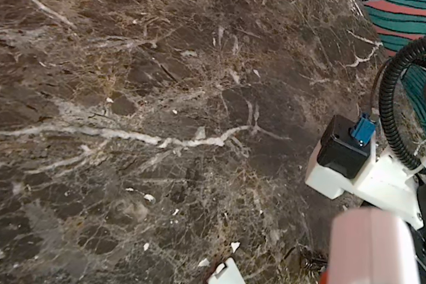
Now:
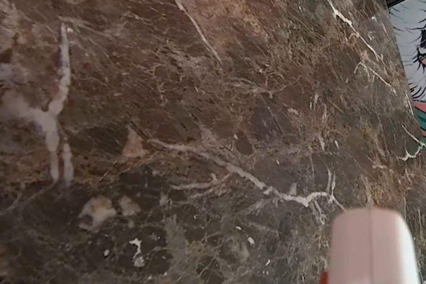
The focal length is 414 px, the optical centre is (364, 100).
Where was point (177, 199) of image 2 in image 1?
[37, 183]
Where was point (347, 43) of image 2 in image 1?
out of view
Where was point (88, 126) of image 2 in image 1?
out of view
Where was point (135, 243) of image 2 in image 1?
out of view
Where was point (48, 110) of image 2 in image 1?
out of view
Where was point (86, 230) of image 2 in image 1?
out of view
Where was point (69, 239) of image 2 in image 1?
out of view
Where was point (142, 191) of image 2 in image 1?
out of view
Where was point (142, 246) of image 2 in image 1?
out of view
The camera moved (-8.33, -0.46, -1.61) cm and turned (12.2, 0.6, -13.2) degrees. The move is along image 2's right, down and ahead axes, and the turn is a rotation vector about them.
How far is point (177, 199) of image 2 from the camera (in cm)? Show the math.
In image 1: (37, 183)
Lens distortion: small, but non-square pixels can throw off triangulation
Depth by eye ≈ 22.2 cm
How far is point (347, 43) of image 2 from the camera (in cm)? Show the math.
In image 1: out of view, so can't triangulate
Depth by eye ≈ 54.5 cm
